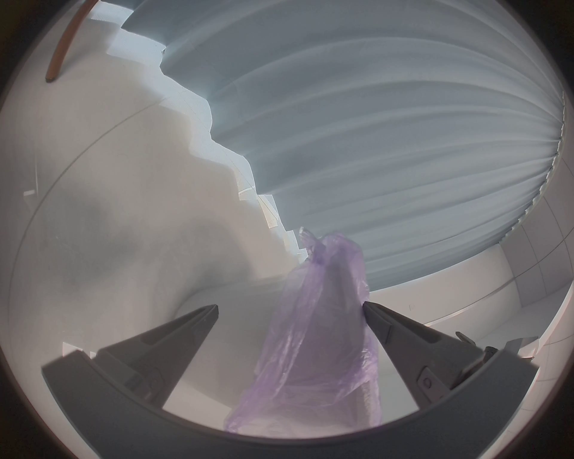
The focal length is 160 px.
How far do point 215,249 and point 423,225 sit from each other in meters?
0.961

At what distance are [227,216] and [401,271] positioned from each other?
1565 millimetres

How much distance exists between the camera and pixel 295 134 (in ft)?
1.254

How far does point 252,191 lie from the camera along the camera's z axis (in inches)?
20.96

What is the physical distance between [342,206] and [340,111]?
1.047 feet

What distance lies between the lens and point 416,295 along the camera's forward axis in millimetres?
1470

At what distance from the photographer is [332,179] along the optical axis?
521mm

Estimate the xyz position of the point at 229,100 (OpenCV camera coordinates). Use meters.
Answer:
(-0.136, -0.305, 0.284)

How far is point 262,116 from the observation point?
0.966 ft

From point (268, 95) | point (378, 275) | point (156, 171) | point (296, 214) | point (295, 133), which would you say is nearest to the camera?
point (156, 171)

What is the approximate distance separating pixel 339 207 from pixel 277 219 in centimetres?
24.2

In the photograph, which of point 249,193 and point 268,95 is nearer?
point 268,95

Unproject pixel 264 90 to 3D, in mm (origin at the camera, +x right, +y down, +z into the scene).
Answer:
(-44, -270, 235)

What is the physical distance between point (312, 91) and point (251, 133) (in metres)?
0.179

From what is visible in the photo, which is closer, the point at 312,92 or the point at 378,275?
the point at 312,92

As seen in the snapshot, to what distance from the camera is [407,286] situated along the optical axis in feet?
5.086

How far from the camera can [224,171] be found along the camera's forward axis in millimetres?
397

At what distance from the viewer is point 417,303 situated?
1435 mm

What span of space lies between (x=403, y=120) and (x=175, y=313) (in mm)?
669

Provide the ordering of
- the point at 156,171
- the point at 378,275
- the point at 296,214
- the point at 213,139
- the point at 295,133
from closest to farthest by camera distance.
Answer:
the point at 156,171 < the point at 213,139 < the point at 295,133 < the point at 296,214 < the point at 378,275

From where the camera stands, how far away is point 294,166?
1.360 ft

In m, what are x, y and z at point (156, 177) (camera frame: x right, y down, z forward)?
(-0.216, -0.087, 0.202)

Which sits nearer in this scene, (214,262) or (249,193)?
(214,262)
